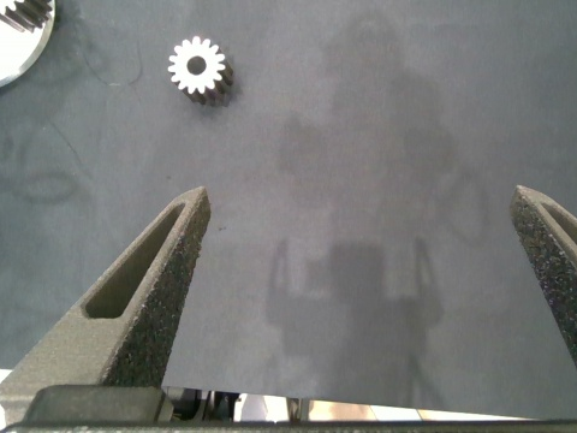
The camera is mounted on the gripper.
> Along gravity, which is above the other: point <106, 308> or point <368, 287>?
point <106, 308>
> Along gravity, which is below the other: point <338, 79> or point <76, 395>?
point <338, 79>
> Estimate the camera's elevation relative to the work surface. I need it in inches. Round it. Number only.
12
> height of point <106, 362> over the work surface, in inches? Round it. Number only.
9
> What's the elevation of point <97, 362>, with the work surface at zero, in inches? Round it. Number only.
9
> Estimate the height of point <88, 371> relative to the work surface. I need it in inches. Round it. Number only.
9
